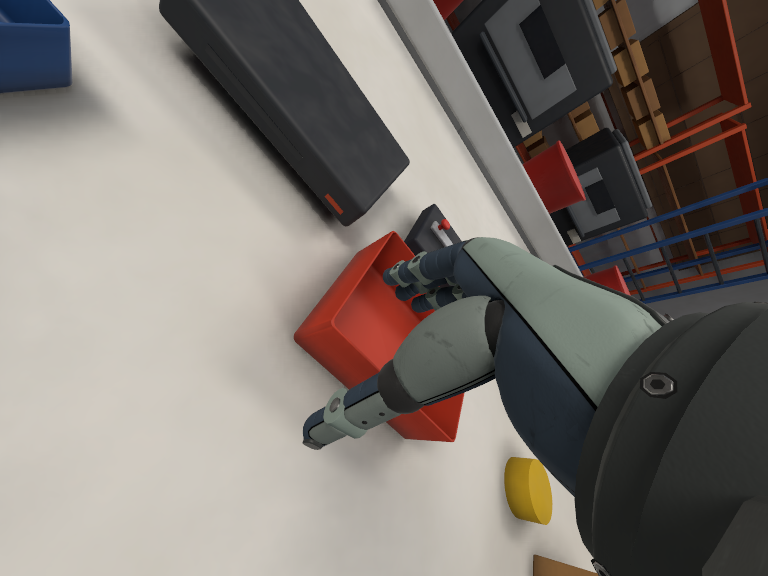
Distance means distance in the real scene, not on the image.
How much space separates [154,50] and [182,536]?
47.2 centimetres

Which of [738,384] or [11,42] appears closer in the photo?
[738,384]

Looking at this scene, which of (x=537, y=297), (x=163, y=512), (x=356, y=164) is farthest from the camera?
(x=356, y=164)

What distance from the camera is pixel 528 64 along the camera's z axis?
3.515 metres

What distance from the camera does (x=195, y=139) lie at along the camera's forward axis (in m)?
0.314

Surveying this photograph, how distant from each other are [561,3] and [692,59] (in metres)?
3.163

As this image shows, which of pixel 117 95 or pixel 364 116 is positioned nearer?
pixel 117 95

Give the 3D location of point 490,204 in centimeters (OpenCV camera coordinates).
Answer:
(36.9, -28.9, 97.8)

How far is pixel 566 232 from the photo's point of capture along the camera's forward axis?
14.860ft

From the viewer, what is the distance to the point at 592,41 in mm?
3210

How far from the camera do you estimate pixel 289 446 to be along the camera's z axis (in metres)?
0.285

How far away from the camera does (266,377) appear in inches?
11.40

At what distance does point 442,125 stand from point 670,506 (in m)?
1.016

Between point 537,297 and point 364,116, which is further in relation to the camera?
point 364,116

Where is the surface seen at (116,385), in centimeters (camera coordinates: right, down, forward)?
(-20.2, 7.4, 21.3)

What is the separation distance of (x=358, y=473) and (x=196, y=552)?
0.160 m

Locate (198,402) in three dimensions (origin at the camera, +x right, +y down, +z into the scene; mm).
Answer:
(-161, 99, 244)

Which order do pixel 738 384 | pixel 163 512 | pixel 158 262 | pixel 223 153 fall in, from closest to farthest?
pixel 738 384 < pixel 163 512 < pixel 158 262 < pixel 223 153

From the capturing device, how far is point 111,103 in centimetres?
26.7

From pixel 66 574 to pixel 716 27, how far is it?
21.786 feet

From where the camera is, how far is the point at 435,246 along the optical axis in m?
0.510

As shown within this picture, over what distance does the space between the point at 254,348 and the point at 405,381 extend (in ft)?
0.814

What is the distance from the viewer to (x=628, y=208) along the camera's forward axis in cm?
401.0
